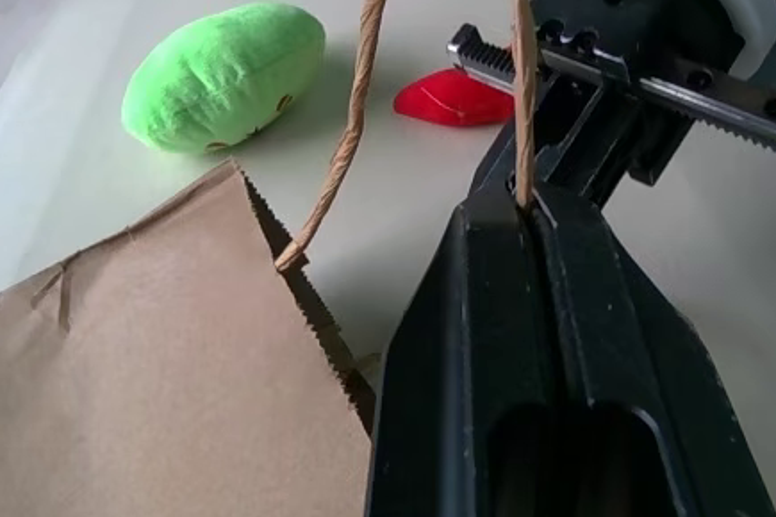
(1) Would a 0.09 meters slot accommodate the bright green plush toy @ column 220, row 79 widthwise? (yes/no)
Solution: yes
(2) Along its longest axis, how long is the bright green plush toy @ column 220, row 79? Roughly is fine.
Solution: 0.09 meters
